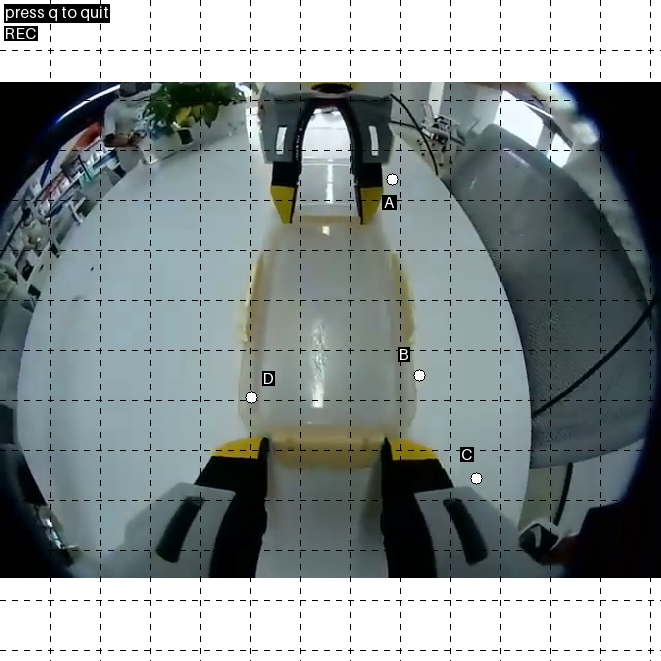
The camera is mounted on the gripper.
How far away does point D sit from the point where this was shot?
around 137 millimeters

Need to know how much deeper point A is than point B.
around 109 millimeters

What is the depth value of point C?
around 111 millimeters

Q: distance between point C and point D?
around 180 millimeters

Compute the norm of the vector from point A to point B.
around 286 millimeters

